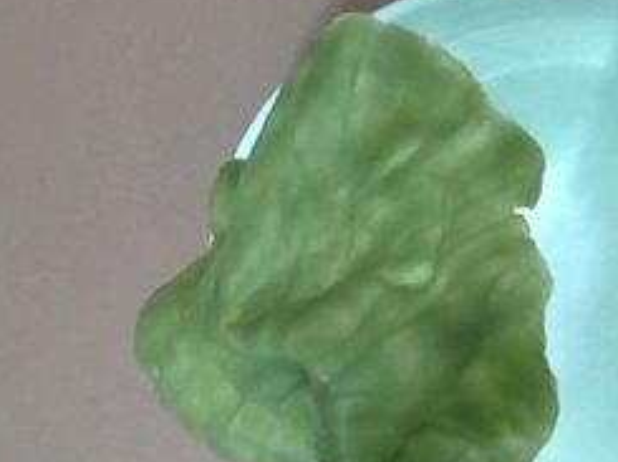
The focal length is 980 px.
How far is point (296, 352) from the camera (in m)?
0.138
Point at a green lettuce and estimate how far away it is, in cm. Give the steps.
Location: (354, 339)
Opposite edges: (214, 187), (551, 375)
Span in pixels = √((551 − 214)² + (375 − 187)²) = 386 px
Physical span ≈ 5.9 cm
Distance = focal length × physical span ÷ span in pixels = 980 × 5.9 ÷ 386 = 15.0 cm
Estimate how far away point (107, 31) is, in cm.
27.8
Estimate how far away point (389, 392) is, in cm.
13.8
